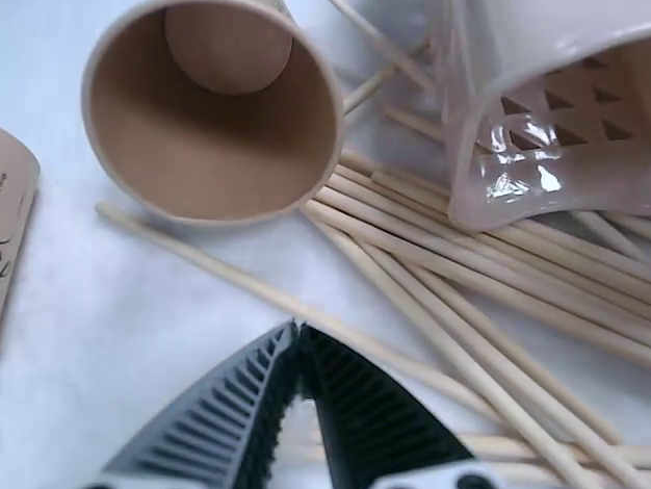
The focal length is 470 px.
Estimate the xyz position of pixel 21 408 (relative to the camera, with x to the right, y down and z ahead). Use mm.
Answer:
(-115, 62, 177)

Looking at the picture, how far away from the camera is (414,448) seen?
8.5cm

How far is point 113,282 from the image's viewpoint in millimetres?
191

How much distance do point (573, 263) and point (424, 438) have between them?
0.097 metres

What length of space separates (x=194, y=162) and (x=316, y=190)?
0.054 meters

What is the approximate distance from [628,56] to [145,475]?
0.668ft

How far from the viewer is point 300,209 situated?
185 mm

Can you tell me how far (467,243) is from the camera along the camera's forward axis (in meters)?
0.165

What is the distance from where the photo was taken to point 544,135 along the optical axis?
0.174 metres

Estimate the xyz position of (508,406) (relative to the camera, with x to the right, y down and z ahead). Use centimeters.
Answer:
(5.5, 4.9, 14.2)

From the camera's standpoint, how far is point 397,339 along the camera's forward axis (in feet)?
0.529

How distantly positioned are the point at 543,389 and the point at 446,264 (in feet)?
0.158

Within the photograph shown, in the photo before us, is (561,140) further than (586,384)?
Yes

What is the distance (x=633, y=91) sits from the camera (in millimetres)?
172

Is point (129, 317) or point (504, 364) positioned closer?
point (504, 364)

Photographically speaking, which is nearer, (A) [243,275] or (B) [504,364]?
(B) [504,364]

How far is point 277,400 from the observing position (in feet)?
0.347
